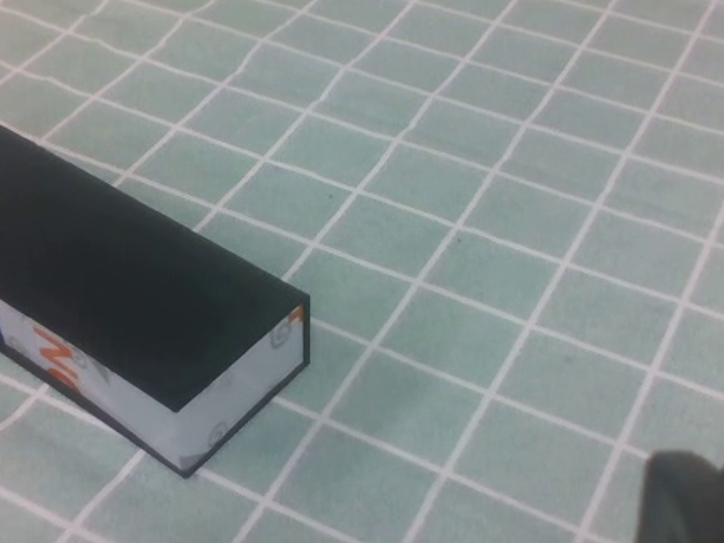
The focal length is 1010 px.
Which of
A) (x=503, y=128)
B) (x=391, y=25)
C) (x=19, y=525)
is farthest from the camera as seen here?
(x=391, y=25)

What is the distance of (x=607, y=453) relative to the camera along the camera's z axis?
358 millimetres

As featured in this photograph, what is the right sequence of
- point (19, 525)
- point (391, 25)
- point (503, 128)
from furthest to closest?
point (391, 25), point (503, 128), point (19, 525)

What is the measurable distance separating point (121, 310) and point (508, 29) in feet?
1.011

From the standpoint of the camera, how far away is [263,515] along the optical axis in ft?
1.101

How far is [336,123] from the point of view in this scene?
1.644 ft

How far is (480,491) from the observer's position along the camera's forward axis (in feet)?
1.129

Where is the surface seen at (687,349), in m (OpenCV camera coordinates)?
(0.125, 0.030, 0.395)

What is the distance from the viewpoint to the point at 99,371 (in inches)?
13.33

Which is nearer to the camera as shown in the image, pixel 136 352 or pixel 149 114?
pixel 136 352

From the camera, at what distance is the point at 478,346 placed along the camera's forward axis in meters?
0.394

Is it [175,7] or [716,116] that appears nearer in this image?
[716,116]

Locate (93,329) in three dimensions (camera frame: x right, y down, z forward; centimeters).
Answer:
(-9.2, 2.0, 34.4)

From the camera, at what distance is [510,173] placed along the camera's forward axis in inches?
18.70

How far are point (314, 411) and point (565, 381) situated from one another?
9.5 cm

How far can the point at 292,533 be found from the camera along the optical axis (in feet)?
1.083

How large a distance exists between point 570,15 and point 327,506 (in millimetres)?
349

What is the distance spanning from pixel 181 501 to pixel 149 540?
17 mm

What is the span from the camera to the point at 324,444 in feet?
1.173

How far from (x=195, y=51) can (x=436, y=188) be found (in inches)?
6.53

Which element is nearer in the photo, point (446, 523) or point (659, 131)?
point (446, 523)

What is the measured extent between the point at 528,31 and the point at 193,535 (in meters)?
0.354

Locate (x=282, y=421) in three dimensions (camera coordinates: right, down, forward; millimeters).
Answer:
(-29, 54, 365)
